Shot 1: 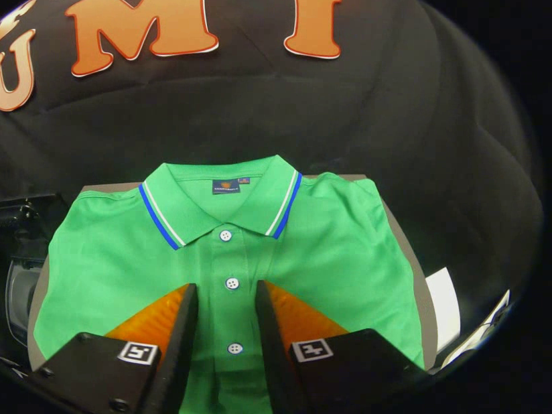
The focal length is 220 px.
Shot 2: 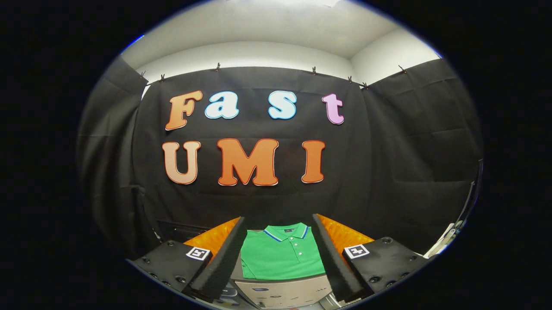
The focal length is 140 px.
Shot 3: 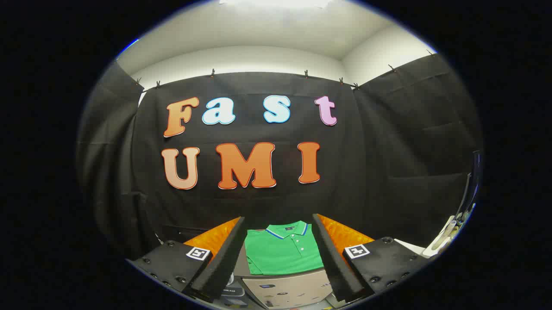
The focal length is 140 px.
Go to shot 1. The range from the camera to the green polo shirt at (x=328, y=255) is 19.2cm.
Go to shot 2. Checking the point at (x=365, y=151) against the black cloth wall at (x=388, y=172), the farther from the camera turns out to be the point at (x=365, y=151).
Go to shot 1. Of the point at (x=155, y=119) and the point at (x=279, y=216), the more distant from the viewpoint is the point at (x=155, y=119).
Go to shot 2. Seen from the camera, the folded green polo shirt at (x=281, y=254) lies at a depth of 35.0cm.
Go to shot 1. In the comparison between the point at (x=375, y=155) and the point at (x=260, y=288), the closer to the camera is the point at (x=260, y=288).
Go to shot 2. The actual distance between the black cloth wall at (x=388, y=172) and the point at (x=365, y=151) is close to 28.8cm.
